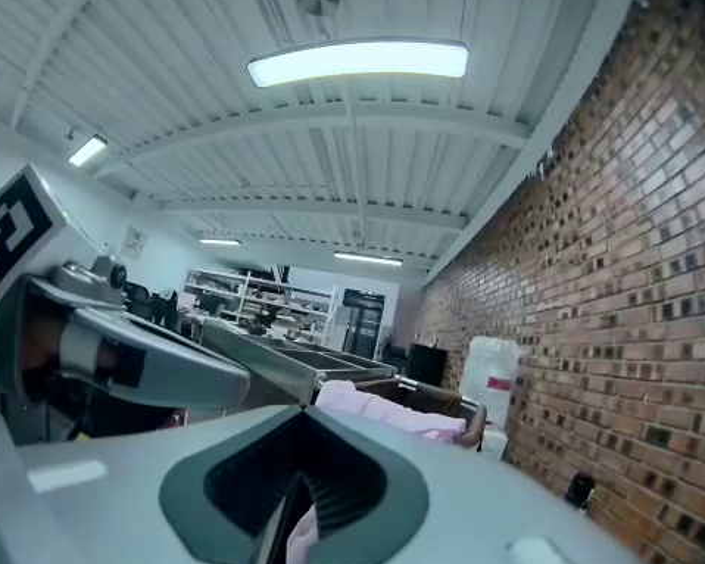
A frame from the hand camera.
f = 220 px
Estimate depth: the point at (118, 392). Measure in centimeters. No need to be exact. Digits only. 6
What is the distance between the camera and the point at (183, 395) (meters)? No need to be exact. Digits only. 0.08
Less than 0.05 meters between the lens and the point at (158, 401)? no
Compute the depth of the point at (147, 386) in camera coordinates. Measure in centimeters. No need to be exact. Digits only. 7
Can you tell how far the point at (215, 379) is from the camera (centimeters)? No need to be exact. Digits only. 10
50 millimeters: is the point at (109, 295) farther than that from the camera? yes
